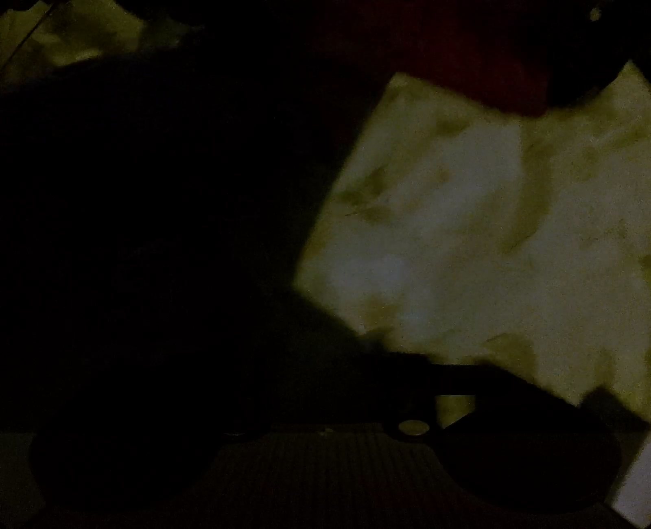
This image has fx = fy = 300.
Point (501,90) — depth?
0.203 m
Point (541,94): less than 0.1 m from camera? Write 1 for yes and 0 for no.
0
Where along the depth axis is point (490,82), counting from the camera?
0.201 m
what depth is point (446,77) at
0.207 m
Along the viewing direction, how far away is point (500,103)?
0.209 m
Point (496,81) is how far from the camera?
0.200 m
